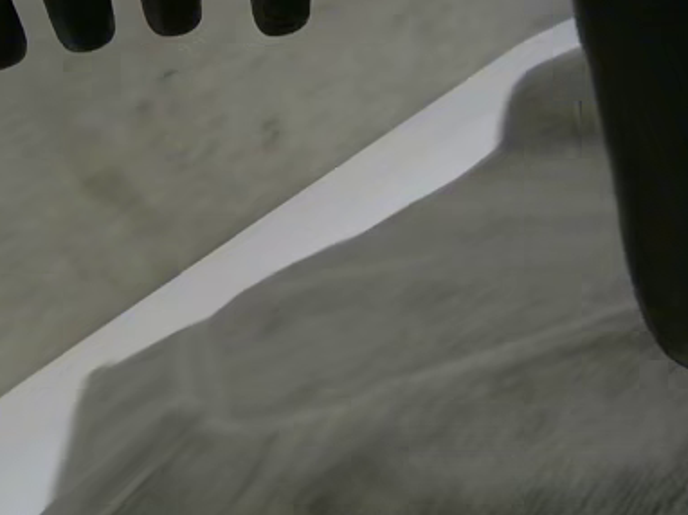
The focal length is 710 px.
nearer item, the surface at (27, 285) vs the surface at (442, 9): the surface at (27, 285)
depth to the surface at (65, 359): 59 centimeters
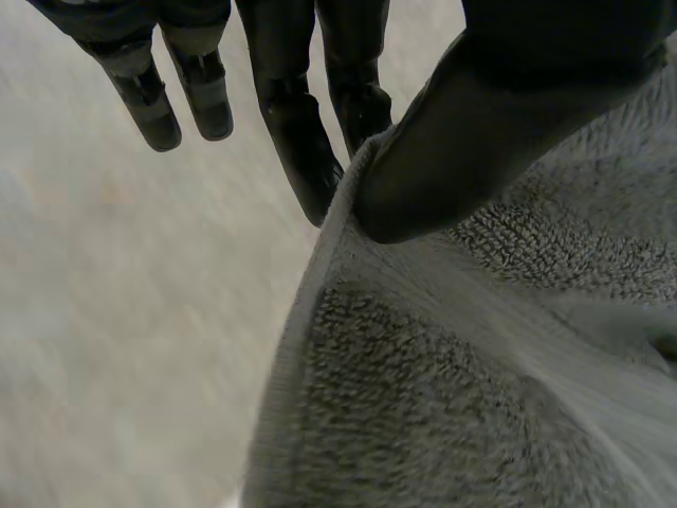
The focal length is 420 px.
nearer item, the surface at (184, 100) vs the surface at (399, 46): the surface at (184, 100)
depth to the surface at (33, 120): 50 centimeters
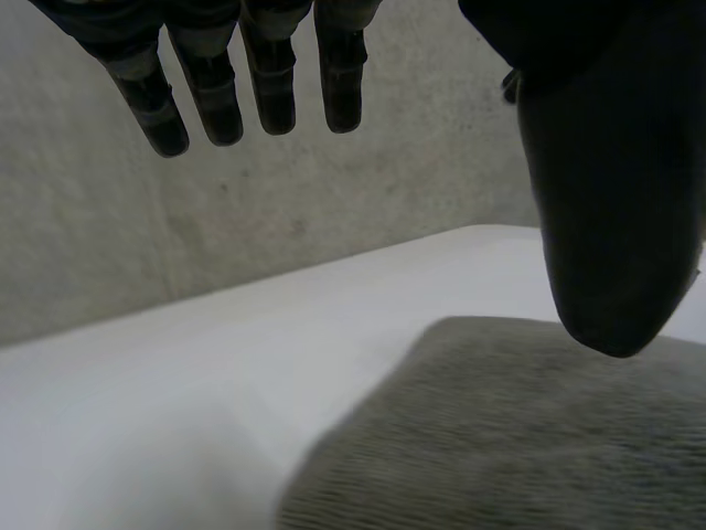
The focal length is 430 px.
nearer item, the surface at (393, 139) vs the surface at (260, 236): the surface at (260, 236)
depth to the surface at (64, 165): 53 centimeters
